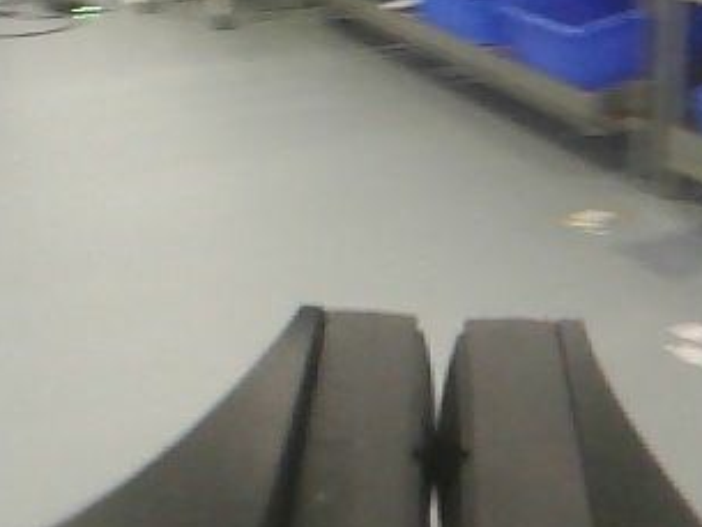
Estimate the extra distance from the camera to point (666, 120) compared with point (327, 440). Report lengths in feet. 7.6 ft
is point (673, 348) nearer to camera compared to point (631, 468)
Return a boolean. False
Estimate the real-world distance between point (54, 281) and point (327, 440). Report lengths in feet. 7.0 ft
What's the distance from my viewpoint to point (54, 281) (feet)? 7.1 ft
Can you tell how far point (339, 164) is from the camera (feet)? 8.7 ft
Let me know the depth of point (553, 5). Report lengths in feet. 9.0 ft
